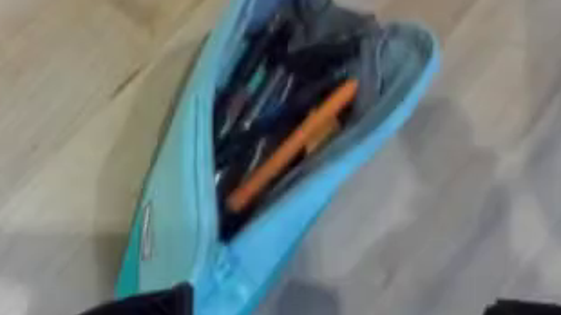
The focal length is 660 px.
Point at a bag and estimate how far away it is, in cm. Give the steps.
Pixel: (178, 250)
Edge pixels: (178, 106), (330, 197)
Size in pixels = √((330 - 178)² + (197 - 106)²) = 177 px
True size ≈ 9.1 cm
Distance from the camera = focal length · true size / size in pixels = 660 · 9.1 / 177 = 33.9 cm
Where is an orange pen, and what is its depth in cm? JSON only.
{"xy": [306, 136], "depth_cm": 38.6}
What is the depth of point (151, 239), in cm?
36.2
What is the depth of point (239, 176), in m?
0.383
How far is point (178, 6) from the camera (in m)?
0.422
